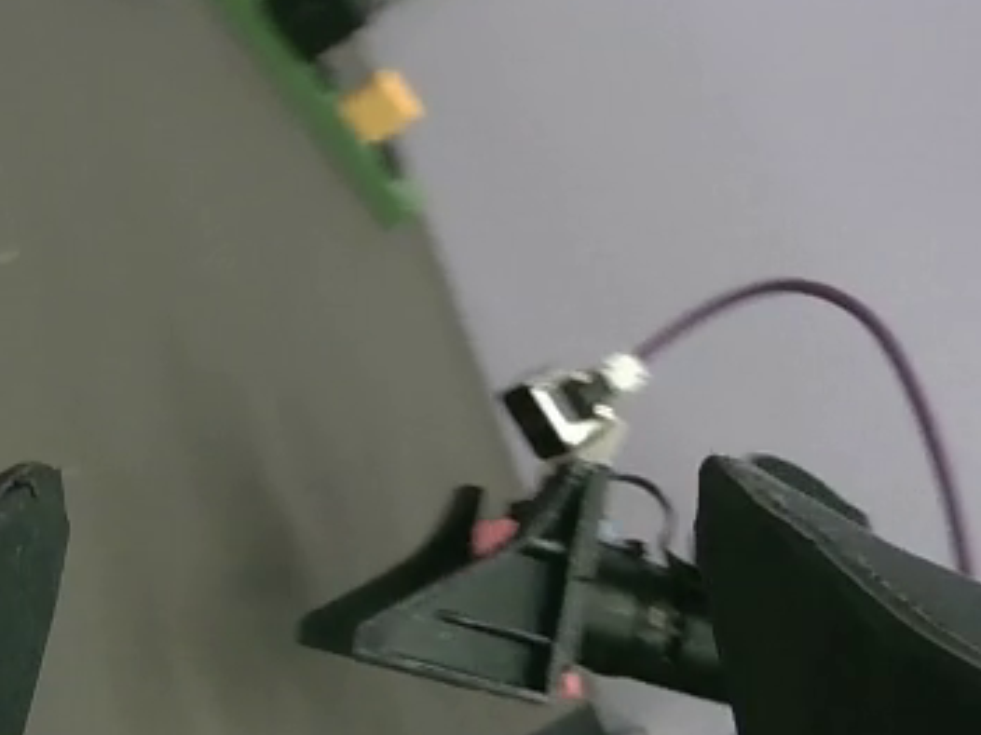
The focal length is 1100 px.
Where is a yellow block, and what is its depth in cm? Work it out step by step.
Pixel: (384, 104)
Opposite edges: (353, 127), (410, 87)
Span in the image = sqrt((410 - 353)^2 + (127 - 87)^2) = 70 px
Actual span ≈ 5.4 cm
Depth = focal length * actual span / span in the image = 1100 * 5.4 / 70 = 84.9 cm
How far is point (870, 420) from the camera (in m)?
0.830
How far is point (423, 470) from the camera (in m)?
0.774
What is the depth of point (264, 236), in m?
0.720
